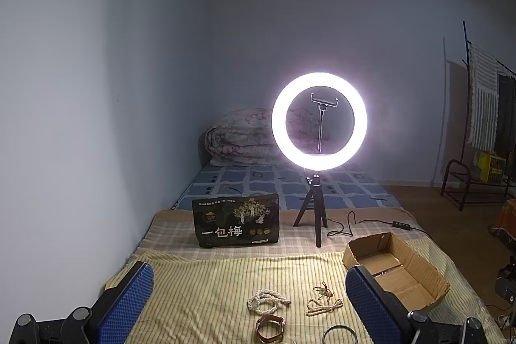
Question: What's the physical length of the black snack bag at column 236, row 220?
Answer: Approx. 0.240 meters

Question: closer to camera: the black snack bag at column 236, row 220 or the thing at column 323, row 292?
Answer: The thing at column 323, row 292

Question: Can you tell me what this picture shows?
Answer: Two blue-padded gripper jaws face a cloth-covered bed where a glowing ring light stands among a black package, an open cardboard box and some small looped items.

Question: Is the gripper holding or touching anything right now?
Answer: No, nothing.

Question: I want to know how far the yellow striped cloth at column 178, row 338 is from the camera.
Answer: Approx. 0.383 meters

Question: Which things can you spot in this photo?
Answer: There's a lit ring light on a tripod, a black package with Chinese writing, an open cardboard box, a few cord or band-like loops, striped and checked cloths, folded floral bedding and a rack at the right.

